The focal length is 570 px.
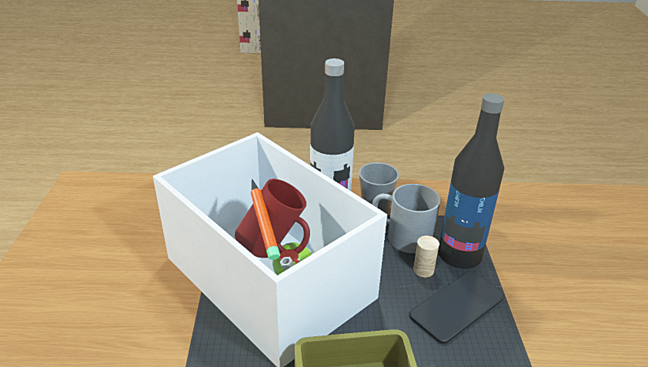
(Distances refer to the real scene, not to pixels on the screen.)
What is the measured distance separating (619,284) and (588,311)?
0.095 m

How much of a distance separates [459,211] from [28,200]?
2.325m

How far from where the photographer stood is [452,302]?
887 mm

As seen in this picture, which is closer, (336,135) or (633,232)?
(336,135)

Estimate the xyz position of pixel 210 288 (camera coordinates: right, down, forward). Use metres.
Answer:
(-0.174, 0.160, 0.871)

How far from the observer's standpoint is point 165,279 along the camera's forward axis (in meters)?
0.927

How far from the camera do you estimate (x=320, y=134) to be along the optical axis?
94.7 centimetres

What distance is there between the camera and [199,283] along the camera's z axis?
0.899 meters

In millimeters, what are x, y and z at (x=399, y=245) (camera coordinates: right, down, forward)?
(132, 107, 989)

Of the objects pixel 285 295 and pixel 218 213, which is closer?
pixel 285 295

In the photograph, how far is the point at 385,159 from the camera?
2949mm

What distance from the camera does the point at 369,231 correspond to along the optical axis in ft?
2.599

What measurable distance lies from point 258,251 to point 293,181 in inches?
5.45

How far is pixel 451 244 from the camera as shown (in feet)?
3.094

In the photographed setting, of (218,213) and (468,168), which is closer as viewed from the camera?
(468,168)

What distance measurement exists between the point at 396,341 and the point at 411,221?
235 millimetres

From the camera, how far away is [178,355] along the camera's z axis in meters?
0.806
